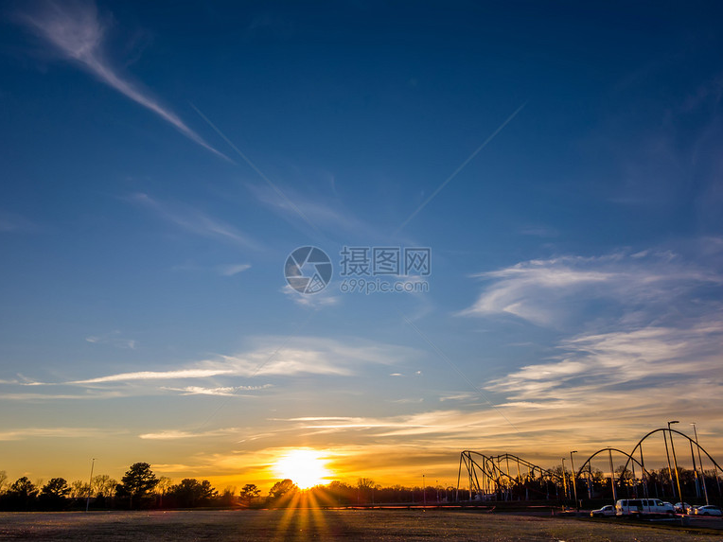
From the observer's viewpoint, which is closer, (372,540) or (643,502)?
(372,540)

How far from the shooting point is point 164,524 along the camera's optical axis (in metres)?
57.5

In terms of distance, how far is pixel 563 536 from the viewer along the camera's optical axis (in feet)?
134

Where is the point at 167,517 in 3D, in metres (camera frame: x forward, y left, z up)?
(79.41, 28.51, -36.09)

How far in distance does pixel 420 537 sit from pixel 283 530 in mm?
13076

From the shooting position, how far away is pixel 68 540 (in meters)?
33.9

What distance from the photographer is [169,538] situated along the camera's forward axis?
3696cm

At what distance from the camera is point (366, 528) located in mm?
49049

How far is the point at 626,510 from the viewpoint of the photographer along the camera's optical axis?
245ft

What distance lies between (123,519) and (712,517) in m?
75.7

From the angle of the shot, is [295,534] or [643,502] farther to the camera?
[643,502]

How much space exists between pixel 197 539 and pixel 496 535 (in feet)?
70.0

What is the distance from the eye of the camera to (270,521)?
62.5 meters

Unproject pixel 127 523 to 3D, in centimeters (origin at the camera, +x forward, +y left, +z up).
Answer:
(5977, 2598, -2781)

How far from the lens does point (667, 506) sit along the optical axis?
75.4 m

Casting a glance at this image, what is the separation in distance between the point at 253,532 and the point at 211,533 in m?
3.38

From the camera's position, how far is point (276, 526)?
51.4m

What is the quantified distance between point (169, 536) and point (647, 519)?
56935 millimetres

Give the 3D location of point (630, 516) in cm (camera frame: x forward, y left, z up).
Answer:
(7244, -3587, -3258)

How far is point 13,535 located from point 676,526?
189ft
